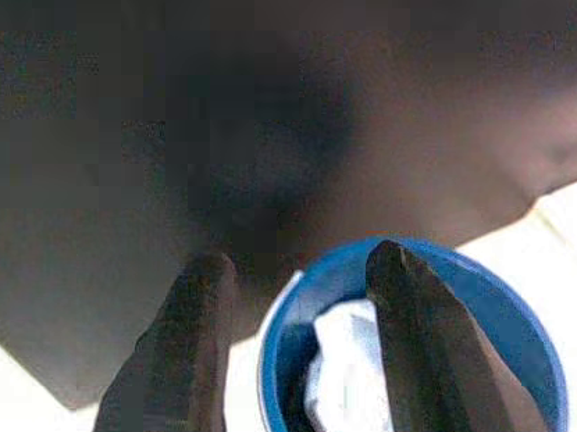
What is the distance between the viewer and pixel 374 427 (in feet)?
2.059

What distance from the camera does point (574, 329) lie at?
2.873ft

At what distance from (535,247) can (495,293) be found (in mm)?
416

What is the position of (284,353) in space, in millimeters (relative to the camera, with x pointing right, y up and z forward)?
(-6, -150, 628)

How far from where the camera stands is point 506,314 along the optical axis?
1.950ft

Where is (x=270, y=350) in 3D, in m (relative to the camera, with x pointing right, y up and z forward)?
(-0.018, -0.127, 0.541)

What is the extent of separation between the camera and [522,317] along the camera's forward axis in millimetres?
575

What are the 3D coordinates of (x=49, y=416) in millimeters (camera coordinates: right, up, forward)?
(-314, -262, 736)

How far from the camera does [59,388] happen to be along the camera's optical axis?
647mm

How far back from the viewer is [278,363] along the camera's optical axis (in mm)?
627

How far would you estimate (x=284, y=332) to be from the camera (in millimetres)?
587

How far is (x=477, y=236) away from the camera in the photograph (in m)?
0.949

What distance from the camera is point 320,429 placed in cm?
63.7
